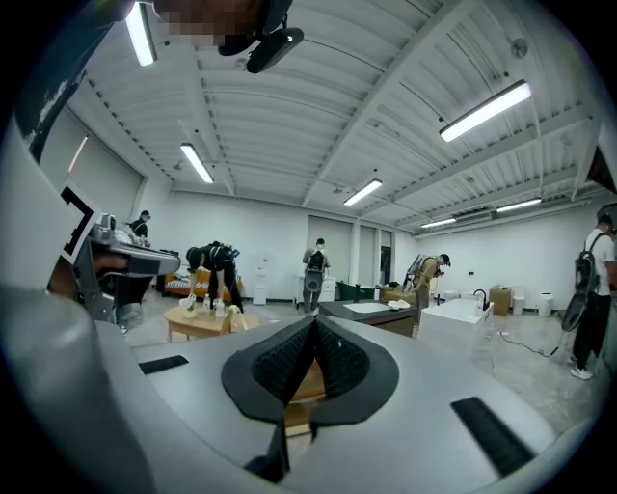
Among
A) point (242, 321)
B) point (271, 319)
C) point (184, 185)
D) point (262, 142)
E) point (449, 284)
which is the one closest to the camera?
point (242, 321)

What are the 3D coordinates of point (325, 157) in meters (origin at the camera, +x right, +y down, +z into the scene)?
(0.161, -1.500, 2.228)

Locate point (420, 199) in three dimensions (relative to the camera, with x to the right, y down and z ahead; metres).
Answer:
(2.612, -1.192, 3.088)

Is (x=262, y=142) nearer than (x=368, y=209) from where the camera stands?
Yes

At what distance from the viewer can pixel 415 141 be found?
154.0 cm

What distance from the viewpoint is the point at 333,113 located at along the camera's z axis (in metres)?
1.380

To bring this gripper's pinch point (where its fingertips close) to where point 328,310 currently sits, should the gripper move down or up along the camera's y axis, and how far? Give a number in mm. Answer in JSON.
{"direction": "down", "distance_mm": 441}

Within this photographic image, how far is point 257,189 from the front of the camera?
3.486m

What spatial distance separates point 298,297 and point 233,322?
231.0 cm

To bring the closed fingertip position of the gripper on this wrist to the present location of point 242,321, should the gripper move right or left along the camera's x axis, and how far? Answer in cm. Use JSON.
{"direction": "left", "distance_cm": 65.8}

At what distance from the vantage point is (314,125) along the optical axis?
1599 mm

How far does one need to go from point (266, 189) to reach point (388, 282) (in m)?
4.962

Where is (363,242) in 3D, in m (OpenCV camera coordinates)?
(1.604, -0.147, 4.732)

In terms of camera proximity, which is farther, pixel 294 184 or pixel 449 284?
pixel 449 284

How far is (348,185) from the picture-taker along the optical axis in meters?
3.039

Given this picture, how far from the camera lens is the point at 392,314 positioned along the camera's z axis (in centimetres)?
101.2

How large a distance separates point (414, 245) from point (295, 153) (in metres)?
5.383

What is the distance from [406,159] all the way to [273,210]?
325.2 centimetres

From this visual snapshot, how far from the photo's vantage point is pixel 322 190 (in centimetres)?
338.2

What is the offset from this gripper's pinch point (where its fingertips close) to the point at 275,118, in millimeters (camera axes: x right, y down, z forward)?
(-513, -1708, 1374)

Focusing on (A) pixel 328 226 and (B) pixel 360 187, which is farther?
(A) pixel 328 226

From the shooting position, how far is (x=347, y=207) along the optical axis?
4.288 metres

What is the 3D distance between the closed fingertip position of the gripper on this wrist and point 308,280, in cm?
267.0

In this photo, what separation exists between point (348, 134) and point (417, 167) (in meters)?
1.492

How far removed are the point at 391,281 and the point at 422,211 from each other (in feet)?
8.377

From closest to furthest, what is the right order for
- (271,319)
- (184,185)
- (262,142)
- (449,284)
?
1. (262,142)
2. (271,319)
3. (184,185)
4. (449,284)

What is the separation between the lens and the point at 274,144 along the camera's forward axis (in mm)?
1964
